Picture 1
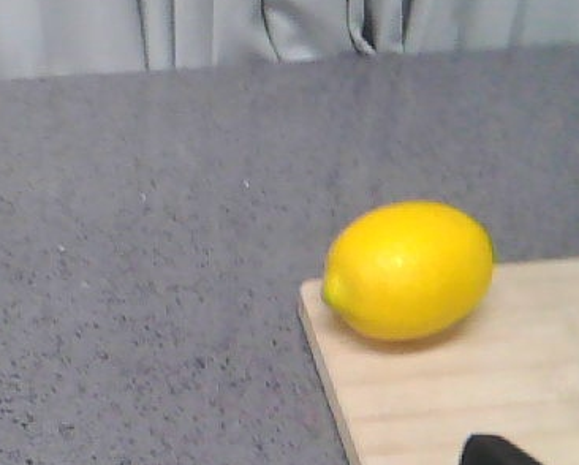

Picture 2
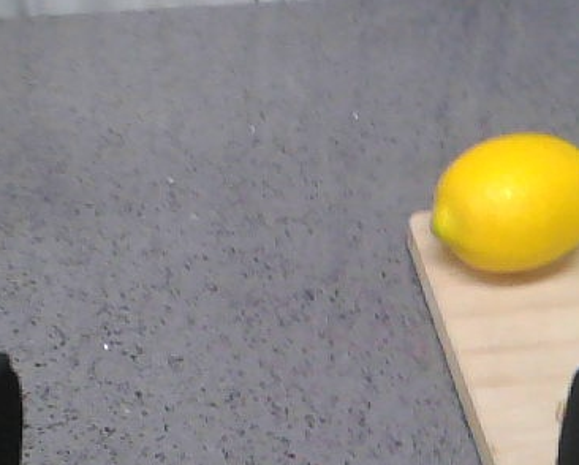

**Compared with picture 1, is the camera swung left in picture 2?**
yes

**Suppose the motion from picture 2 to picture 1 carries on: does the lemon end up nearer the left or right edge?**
left

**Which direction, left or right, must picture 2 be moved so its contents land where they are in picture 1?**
left

